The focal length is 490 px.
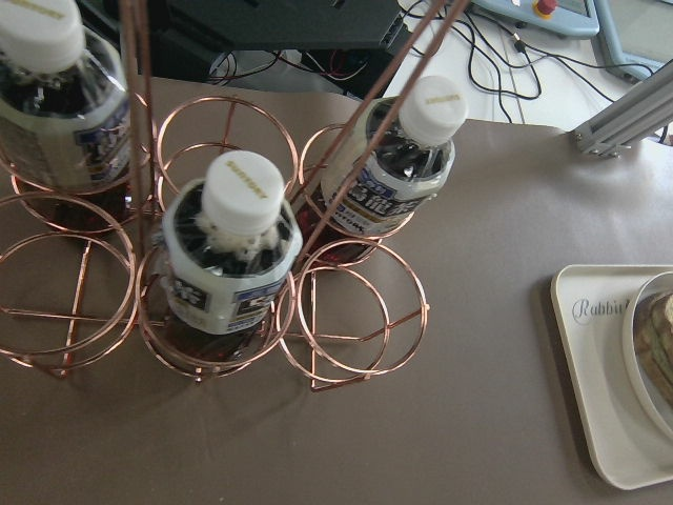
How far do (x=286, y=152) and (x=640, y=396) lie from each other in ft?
1.43

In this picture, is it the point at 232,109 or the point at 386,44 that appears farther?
the point at 386,44

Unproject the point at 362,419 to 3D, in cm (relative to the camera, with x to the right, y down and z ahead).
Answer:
(2.1, 13.4, 40.0)

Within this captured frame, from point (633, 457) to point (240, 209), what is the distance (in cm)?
49.4

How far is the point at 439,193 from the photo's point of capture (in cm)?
50.2

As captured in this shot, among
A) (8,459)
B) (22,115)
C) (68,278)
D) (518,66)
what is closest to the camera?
(22,115)

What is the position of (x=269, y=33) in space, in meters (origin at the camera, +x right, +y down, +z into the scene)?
(-0.063, -0.207, 0.455)

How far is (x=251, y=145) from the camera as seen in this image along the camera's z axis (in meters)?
0.44

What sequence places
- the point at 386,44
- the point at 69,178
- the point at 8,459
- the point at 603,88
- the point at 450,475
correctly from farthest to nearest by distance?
the point at 603,88
the point at 386,44
the point at 450,475
the point at 8,459
the point at 69,178

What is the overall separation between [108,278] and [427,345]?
10.67 inches

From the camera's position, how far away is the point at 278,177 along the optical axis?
195 millimetres

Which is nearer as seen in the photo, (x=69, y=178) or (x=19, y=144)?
(x=19, y=144)

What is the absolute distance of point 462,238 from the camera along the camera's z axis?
494 millimetres

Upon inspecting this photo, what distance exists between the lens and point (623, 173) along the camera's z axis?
0.61m

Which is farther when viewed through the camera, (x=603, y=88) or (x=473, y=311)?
(x=603, y=88)

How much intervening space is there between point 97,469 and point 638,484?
47.6 cm

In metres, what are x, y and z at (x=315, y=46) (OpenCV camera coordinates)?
(-0.021, -0.204, 0.478)

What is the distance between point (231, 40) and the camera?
0.44 m

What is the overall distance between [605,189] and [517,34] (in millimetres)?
349

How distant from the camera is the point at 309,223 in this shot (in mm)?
352

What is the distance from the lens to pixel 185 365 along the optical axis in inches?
14.36

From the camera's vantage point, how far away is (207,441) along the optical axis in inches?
13.97

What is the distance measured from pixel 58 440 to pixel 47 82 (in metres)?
0.24
